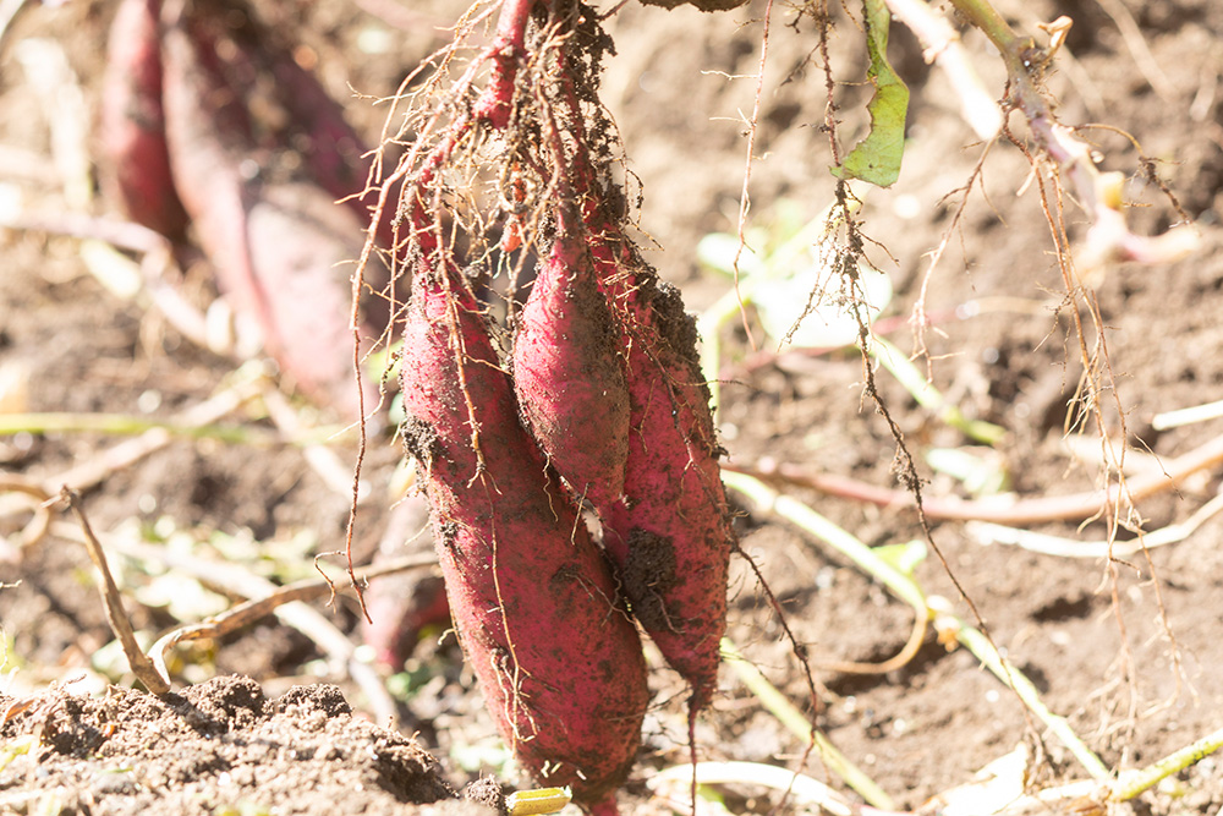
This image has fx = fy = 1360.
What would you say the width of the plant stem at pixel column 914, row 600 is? around 6 millimeters
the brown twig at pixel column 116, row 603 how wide around 5 millimeters
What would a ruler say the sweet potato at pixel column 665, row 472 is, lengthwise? around 166 millimeters
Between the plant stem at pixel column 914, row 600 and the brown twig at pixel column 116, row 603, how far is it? around 304 millimeters
